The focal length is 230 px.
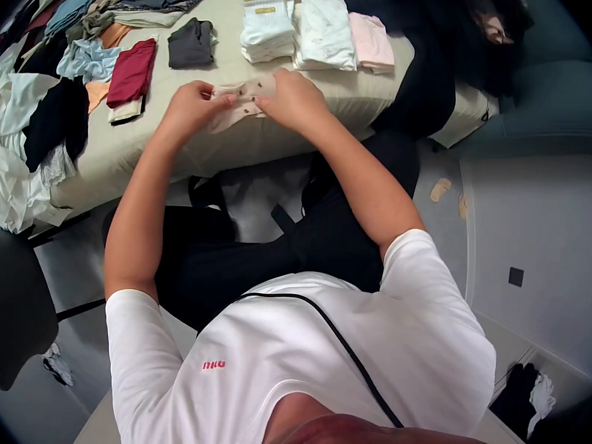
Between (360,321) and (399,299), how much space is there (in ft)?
0.198

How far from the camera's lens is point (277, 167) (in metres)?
1.326

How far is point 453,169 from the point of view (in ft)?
3.176

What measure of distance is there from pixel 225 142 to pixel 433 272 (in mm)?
446

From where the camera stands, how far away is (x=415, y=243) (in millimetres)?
306

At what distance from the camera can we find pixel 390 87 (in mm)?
405

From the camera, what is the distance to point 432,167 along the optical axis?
0.987 meters

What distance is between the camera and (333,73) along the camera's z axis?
1.254 feet

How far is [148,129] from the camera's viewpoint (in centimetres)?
35.8

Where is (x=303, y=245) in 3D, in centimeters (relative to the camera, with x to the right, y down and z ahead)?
(1.5, 4.4, 42.7)

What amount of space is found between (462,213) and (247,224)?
1.119 meters

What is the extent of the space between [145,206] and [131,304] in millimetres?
138

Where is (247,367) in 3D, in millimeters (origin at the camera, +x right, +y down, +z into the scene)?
(-52, 159, 209)

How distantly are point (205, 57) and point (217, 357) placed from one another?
496 millimetres

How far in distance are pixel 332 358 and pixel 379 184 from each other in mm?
236

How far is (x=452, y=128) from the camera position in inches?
22.67

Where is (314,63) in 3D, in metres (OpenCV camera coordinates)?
(0.036, -0.286, 0.338)

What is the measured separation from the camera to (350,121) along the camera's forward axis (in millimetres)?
469
